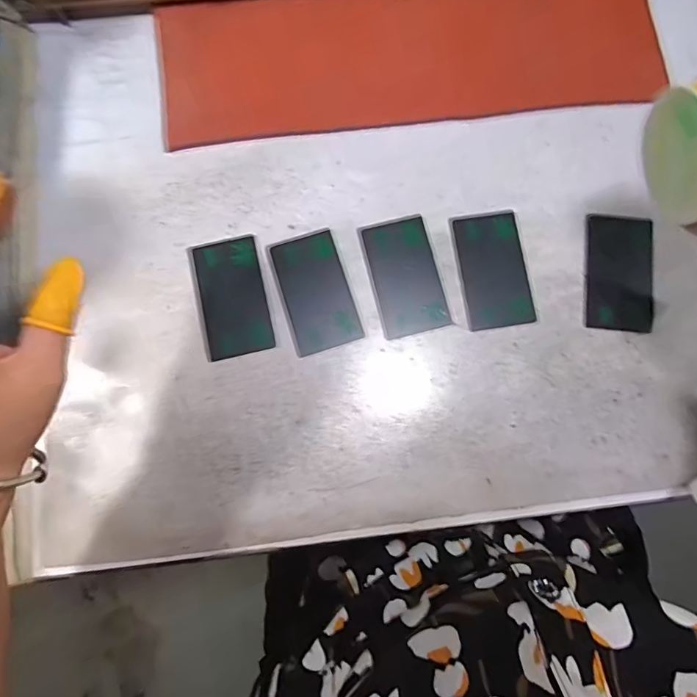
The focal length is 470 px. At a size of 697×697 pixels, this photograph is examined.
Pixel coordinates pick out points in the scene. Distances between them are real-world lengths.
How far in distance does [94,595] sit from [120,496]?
35.82 inches

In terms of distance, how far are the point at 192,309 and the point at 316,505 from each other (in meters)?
0.162

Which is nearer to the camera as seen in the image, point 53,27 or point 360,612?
point 360,612

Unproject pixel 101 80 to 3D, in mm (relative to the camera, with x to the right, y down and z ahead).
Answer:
(-191, -208, 379)

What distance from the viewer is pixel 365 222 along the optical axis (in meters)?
0.350

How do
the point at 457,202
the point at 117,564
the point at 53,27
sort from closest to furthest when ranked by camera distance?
the point at 117,564 → the point at 457,202 → the point at 53,27

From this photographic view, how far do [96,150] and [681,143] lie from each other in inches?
14.94

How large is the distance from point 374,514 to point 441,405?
0.085 meters

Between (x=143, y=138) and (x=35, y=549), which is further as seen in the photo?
(x=143, y=138)

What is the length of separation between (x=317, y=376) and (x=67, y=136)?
265mm

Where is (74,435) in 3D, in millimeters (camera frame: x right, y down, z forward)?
(-184, 59, 329)

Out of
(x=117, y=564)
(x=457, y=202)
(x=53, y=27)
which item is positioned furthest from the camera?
(x=53, y=27)

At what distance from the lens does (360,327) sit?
0.336 meters

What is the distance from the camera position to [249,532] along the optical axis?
0.308 m

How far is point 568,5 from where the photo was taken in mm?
374

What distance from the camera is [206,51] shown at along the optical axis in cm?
37.1

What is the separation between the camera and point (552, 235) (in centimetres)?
34.2

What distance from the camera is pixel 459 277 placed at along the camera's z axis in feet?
1.114

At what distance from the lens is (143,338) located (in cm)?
33.9

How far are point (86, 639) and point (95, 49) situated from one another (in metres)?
1.101

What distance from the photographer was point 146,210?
356 mm

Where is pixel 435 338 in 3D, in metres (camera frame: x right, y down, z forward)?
(0.062, -0.007, 0.332)
